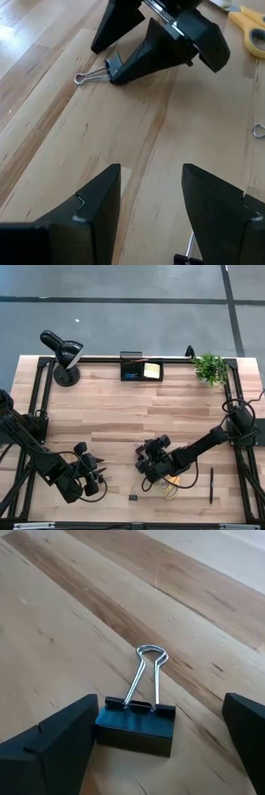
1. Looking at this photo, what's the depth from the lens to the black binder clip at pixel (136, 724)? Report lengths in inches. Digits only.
3.5
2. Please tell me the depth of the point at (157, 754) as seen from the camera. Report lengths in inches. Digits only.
3.4
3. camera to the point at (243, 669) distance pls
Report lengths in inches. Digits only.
4.1
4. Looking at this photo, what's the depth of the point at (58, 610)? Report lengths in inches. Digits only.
5.2
